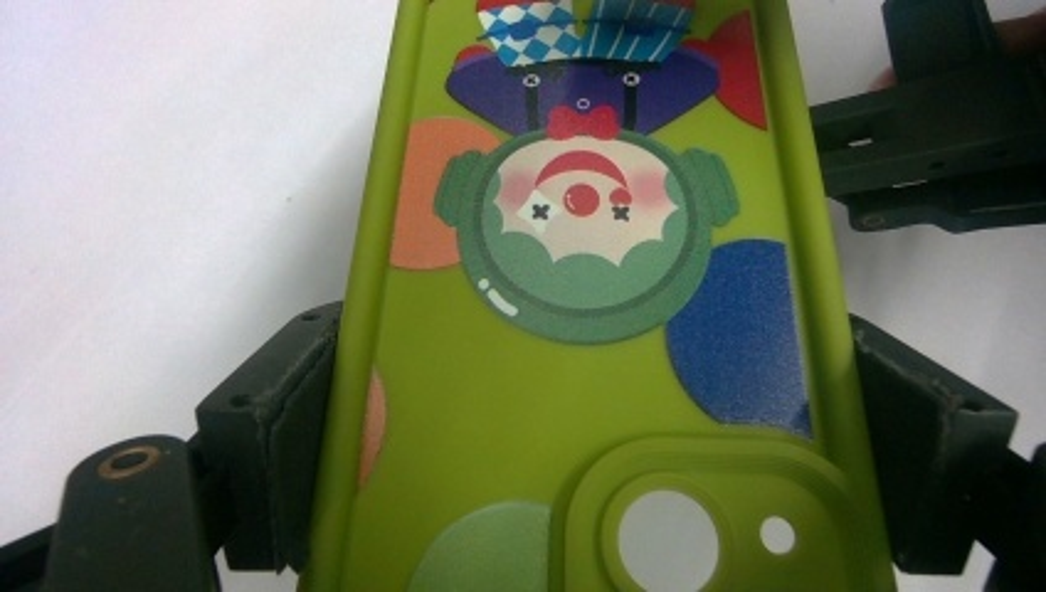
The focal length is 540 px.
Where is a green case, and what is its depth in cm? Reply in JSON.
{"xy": [598, 437], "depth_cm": 6.9}
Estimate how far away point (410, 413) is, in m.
0.072
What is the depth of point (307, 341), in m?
0.074
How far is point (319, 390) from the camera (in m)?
0.071
